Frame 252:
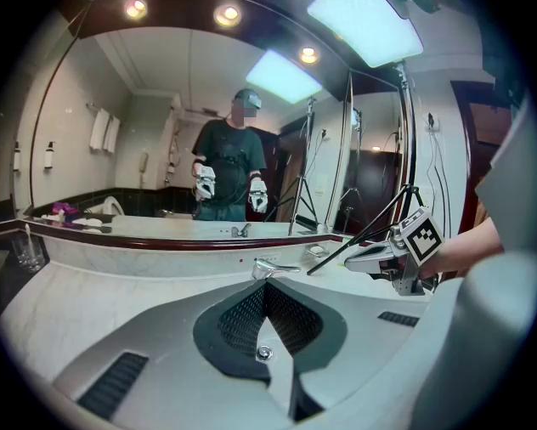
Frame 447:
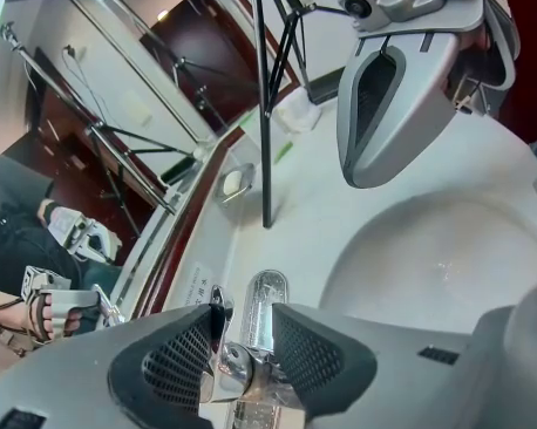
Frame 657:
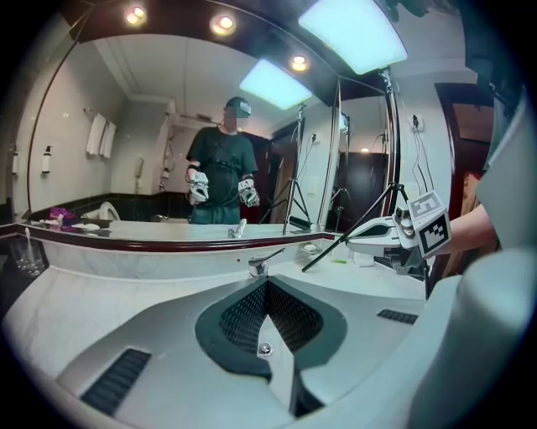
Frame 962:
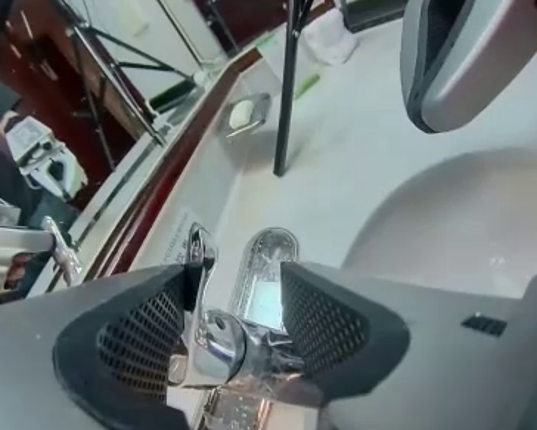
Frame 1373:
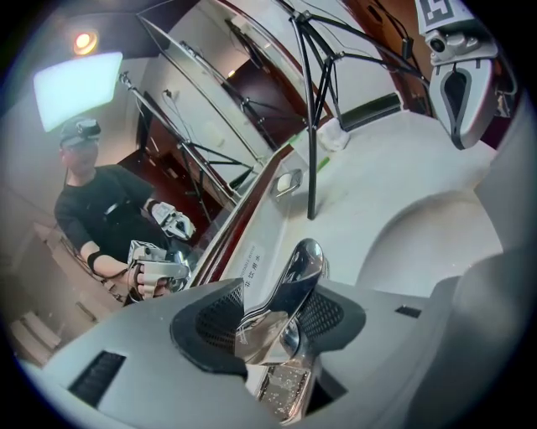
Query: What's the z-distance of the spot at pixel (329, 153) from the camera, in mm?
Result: 471
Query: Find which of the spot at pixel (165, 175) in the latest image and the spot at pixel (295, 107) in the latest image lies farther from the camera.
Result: spot at pixel (165, 175) in the latest image
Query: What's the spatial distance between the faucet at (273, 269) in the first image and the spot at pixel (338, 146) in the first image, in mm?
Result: 1079
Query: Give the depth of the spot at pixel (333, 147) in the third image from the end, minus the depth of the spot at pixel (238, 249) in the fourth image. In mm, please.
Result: 625
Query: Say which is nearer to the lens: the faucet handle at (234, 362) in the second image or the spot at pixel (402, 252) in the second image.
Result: faucet handle at (234, 362) in the second image
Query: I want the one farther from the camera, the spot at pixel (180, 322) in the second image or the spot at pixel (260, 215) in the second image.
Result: spot at pixel (260, 215) in the second image
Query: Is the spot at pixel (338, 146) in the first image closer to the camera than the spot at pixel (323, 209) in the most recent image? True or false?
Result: False.
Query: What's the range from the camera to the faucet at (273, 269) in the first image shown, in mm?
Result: 311
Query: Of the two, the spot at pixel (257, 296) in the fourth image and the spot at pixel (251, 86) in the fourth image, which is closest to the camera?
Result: spot at pixel (257, 296) in the fourth image
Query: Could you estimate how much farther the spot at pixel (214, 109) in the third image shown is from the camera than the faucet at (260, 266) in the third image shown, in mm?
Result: 1154
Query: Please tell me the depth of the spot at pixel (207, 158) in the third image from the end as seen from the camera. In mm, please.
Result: 802
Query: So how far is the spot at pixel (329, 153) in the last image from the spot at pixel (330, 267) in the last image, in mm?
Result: 477
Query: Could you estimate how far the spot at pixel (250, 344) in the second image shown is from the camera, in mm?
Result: 199
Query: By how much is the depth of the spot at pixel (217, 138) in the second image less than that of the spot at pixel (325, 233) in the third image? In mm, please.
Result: 226
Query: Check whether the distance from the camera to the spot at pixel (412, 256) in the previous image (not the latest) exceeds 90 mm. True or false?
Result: True.
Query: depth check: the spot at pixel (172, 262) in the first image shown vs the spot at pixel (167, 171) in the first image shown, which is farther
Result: spot at pixel (167, 171) in the first image shown
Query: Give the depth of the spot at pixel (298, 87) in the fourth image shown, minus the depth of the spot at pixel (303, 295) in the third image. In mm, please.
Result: 362
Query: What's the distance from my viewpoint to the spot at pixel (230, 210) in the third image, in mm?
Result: 962
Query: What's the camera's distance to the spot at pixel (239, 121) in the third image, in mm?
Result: 812
